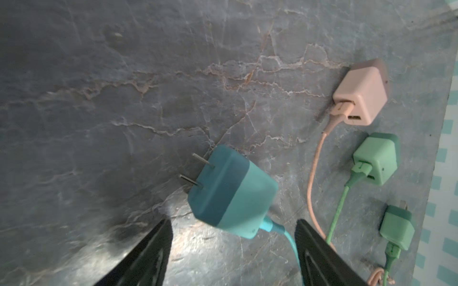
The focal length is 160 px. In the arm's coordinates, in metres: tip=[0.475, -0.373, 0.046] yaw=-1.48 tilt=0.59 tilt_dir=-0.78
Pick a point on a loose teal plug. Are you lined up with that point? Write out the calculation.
Loose teal plug: pixel (230, 193)
Spot straight below the gripper: (230, 230)
Error right in the picture ≈ 0.000 m
Error up in the picture ≈ 0.021 m
Picture right, in the arm's axes = (cos(yaw), sin(yaw)) = (cos(-1.48), sin(-1.48)) = (0.091, -0.996)
Picture up, in the arm's axes = (-sin(yaw), cos(yaw)) = (0.996, 0.091)
Move = error right · picture right + error up · picture up = 0.000 · (0.091, -0.996) + 0.021 · (0.996, 0.091) = (0.021, 0.002) m
Goal = tip + move = (0.475, -0.373) + (0.021, 0.002) = (0.496, -0.371) m
Distance to move = √(0.021² + 0.002²) = 0.021 m
Lined up (within 0.02 m)? 0.021 ≥ 0.02, so no
